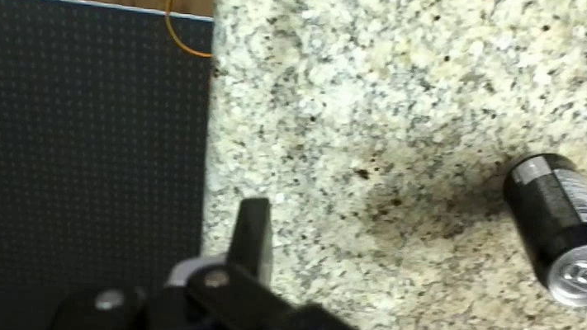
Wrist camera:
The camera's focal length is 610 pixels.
i need the depth for the can at (x=548, y=210)
0.42 m
Looking at this photo, what's the depth of the surface at (x=110, y=234)?
1.57 m
Depth of the surface at (x=264, y=107) from the viewer?
0.48 m
For the surface at (x=178, y=190) and the surface at (x=312, y=162), which is farther from the camera?
the surface at (x=178, y=190)
The surface at (x=47, y=242) vs the surface at (x=191, y=95), which is nearer the lens?
the surface at (x=191, y=95)
How far do you reckon the can at (x=548, y=210) is from the surface at (x=31, y=54)?
1.21 m
Camera-to-surface at (x=31, y=54) range?
1.33 m
Calculate the distance from the surface at (x=178, y=190) to the surface at (x=110, y=234).
0.23 m
